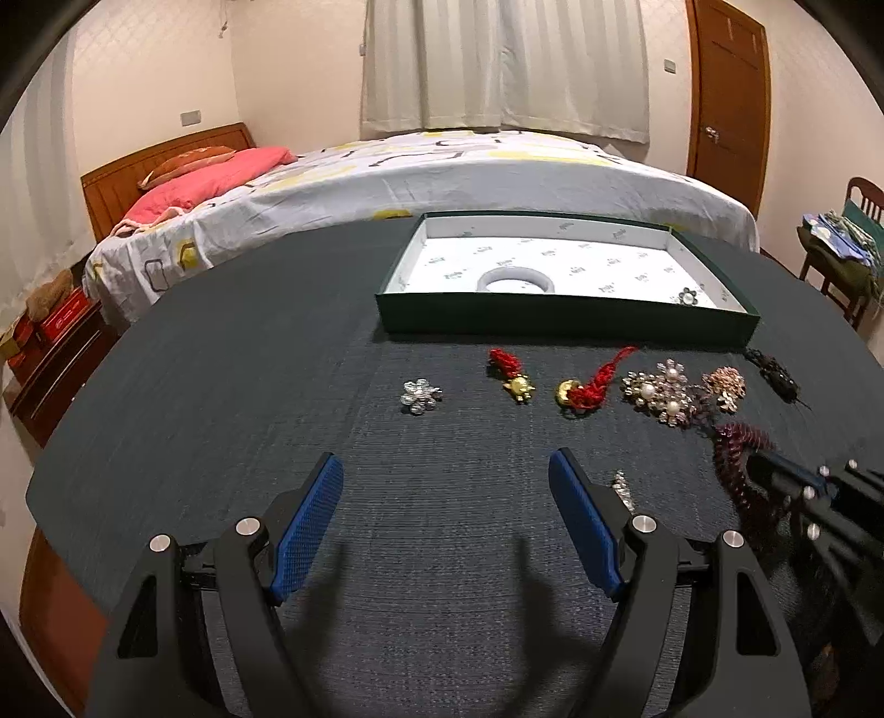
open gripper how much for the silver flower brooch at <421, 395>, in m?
0.021 meters
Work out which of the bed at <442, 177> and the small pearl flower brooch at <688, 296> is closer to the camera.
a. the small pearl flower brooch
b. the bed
a
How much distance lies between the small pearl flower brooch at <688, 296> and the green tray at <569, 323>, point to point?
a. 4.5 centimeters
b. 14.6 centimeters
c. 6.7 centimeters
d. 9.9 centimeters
b
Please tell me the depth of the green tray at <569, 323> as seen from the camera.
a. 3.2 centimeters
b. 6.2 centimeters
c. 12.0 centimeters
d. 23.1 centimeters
d
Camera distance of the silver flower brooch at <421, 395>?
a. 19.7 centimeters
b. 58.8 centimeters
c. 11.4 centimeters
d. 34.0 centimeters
a
